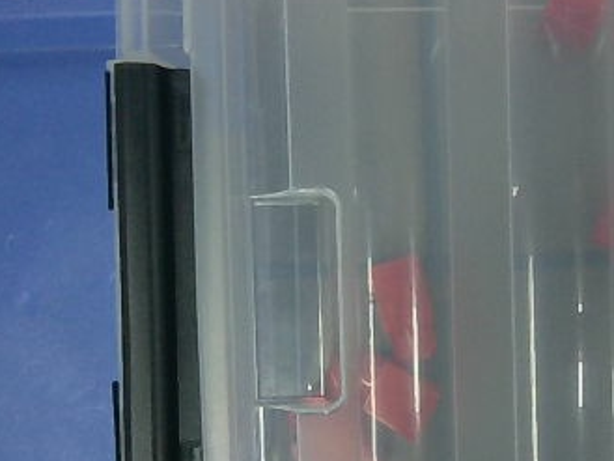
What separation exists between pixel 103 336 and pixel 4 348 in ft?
0.187

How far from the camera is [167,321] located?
1.074 ft

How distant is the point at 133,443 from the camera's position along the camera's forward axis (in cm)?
32.5

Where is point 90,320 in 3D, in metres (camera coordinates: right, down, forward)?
(-0.122, 0.052, 0.511)

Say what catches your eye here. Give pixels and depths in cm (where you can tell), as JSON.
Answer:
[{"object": "blocks", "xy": [404, 310]}, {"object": "bar", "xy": [155, 310], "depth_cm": 32.6}]

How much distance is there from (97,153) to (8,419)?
0.526 ft

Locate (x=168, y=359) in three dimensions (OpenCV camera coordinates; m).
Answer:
(-0.051, 0.048, 0.327)

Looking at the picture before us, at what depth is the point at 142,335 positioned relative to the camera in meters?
0.325

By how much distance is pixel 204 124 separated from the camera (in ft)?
1.080

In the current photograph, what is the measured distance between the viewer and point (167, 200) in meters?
0.328

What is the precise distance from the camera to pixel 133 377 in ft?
1.067

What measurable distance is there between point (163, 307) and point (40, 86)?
23.8 cm

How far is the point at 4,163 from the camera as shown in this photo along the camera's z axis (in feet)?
1.697

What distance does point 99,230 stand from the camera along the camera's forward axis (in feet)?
1.677
